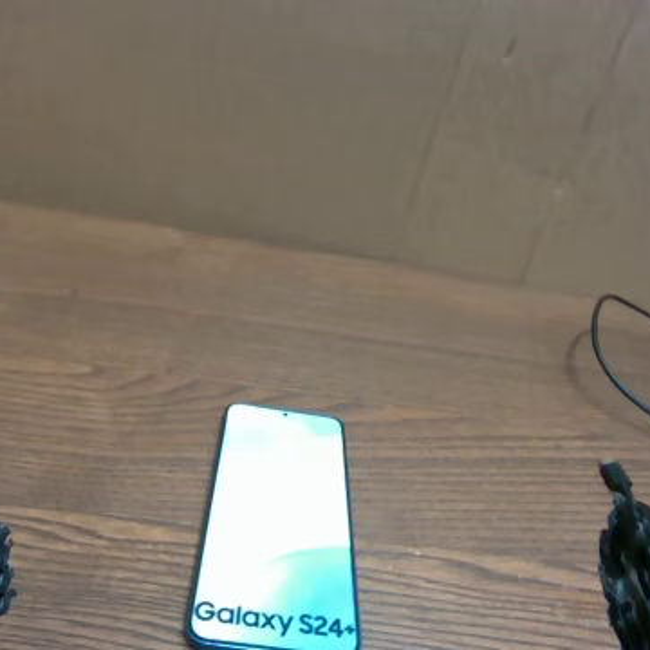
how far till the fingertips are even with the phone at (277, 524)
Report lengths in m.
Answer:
Approx. 0.151 meters.
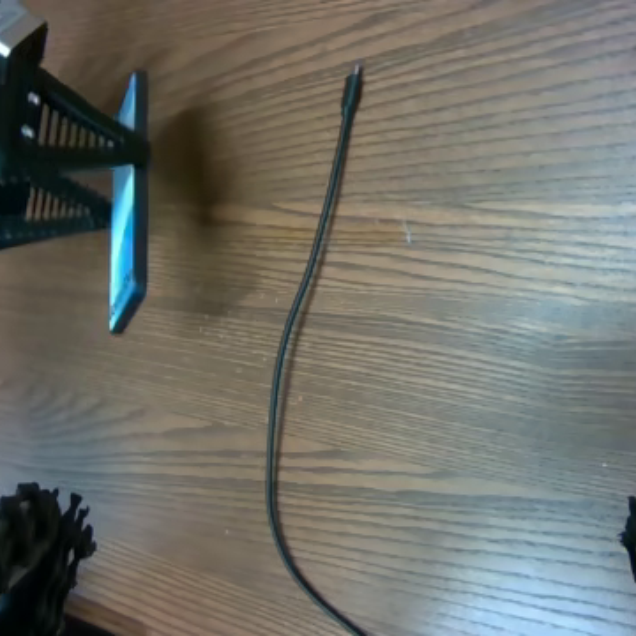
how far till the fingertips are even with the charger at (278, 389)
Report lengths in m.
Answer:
Approx. 0.273 meters.
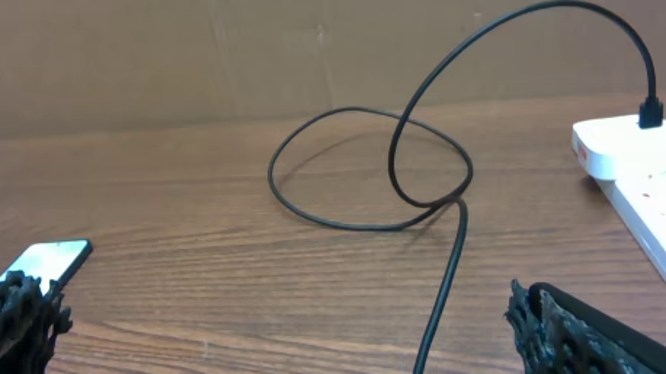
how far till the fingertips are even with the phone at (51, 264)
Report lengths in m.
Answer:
Approx. 0.278 meters.
